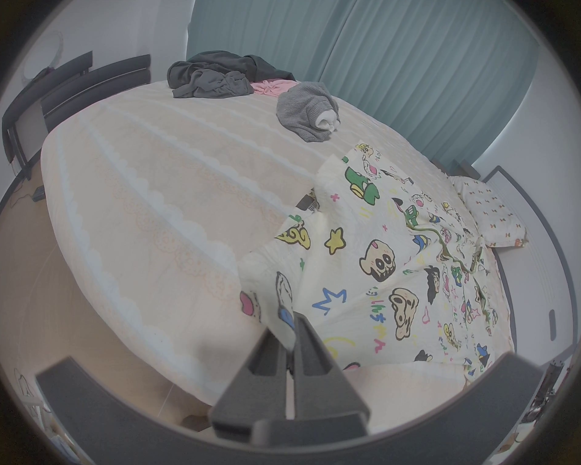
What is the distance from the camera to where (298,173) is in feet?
0.668

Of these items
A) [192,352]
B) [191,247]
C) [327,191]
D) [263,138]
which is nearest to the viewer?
[192,352]

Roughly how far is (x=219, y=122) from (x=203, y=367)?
0.325m

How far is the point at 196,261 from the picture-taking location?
0.347 ft

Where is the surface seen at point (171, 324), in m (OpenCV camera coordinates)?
(-0.078, 0.061, 0.080)

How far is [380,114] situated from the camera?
1090mm

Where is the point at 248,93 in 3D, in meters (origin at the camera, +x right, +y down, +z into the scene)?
(-0.128, -0.426, 0.379)

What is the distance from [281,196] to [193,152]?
128 millimetres

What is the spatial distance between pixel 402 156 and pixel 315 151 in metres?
0.500

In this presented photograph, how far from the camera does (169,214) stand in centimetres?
11.6

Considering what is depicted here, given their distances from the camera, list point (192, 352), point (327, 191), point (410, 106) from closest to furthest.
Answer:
point (192, 352), point (327, 191), point (410, 106)

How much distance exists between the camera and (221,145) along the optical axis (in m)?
0.191

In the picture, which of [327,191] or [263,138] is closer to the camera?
[327,191]

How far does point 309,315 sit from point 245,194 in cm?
12.4

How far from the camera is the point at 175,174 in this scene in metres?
0.140

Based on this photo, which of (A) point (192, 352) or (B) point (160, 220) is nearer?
(A) point (192, 352)

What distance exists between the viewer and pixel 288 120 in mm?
278

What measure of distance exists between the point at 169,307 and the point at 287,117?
0.351 m

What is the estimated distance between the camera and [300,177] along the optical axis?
0.200 m

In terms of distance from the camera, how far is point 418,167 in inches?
21.31

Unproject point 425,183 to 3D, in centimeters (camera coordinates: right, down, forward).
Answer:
(46.4, -16.6, 42.9)

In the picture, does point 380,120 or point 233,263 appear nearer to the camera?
point 233,263

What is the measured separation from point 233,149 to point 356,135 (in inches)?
15.81
